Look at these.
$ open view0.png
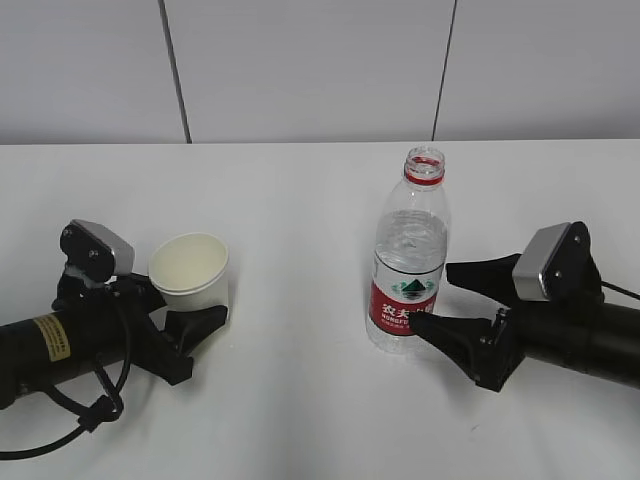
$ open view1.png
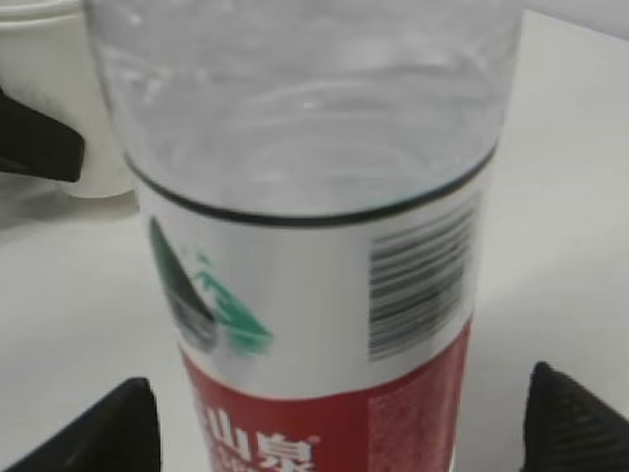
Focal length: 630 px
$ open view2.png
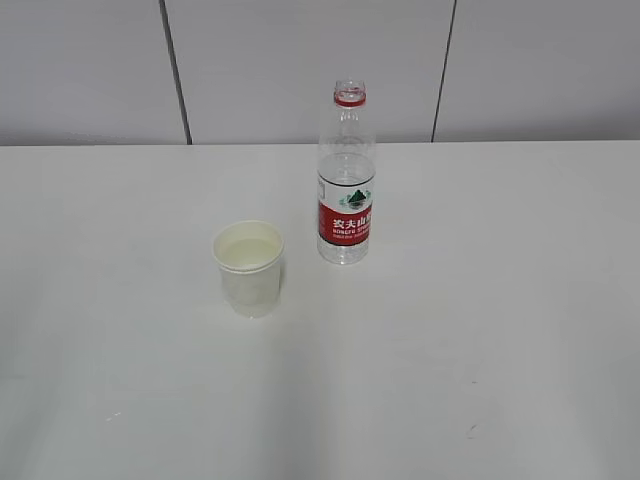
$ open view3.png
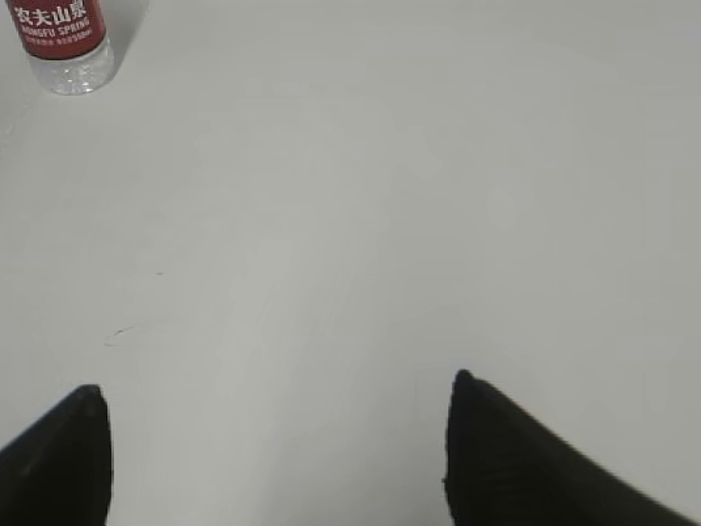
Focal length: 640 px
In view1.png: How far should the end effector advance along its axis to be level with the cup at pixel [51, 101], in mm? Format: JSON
{"value_mm": 181}
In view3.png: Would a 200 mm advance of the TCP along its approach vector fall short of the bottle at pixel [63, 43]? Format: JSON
{"value": true}
